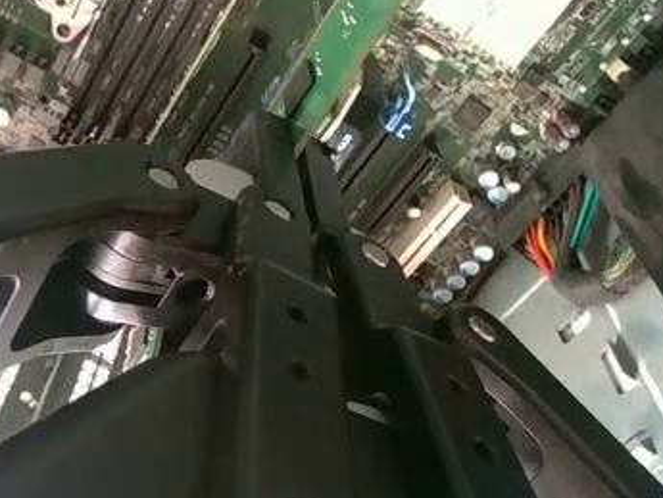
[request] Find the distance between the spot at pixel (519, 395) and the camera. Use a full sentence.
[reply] The estimated depth of the spot at pixel (519, 395) from the camera is 116 millimeters.
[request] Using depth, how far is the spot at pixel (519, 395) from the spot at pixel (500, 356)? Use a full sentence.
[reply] In the real scene, the spot at pixel (519, 395) and the spot at pixel (500, 356) are separated by 7 millimeters, point to point.
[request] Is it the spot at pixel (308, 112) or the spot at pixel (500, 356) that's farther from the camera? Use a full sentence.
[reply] Depth comparison of the spot at pixel (308, 112) and the spot at pixel (500, 356): the farther is the spot at pixel (308, 112).
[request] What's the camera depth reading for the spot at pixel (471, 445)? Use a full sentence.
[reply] The estimated depth of the spot at pixel (471, 445) from the camera is 89 millimeters.
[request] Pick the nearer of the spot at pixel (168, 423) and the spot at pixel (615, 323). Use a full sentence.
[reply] Of the spot at pixel (615, 323) and the spot at pixel (168, 423), the one nearer the lens is the spot at pixel (168, 423).
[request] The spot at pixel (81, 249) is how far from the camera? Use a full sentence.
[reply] Measured from the camera, the spot at pixel (81, 249) is 108 millimeters away.
